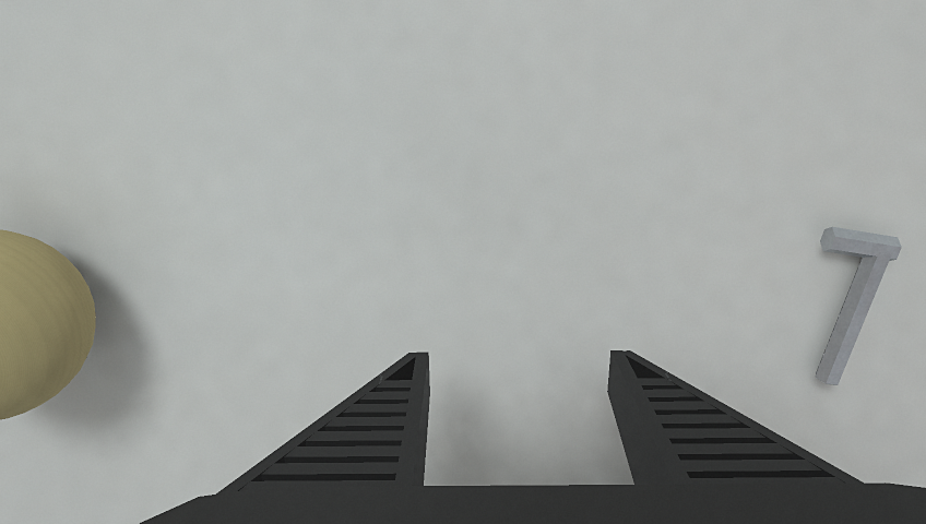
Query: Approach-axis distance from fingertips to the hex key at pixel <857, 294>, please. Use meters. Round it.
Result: 0.03
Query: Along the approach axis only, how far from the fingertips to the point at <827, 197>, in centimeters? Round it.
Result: 3
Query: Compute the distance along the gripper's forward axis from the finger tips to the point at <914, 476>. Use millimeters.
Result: 31
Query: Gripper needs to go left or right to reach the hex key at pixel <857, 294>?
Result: right
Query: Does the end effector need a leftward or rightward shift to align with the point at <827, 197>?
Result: right
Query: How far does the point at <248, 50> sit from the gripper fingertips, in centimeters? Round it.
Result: 9
